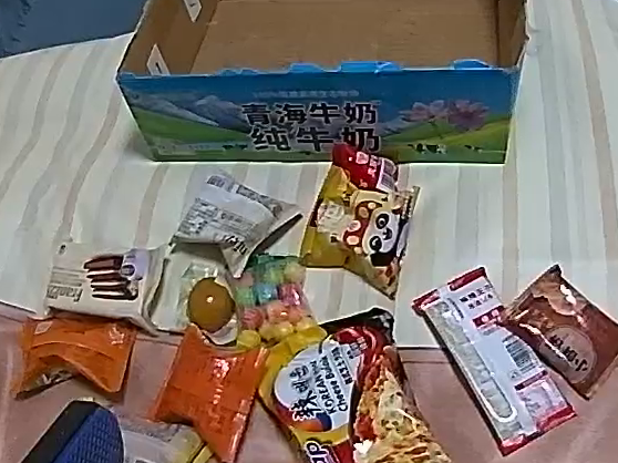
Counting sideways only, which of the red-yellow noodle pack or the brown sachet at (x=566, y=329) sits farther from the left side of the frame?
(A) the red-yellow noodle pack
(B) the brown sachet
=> B
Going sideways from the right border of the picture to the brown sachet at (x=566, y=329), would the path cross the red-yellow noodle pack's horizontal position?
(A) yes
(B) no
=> B
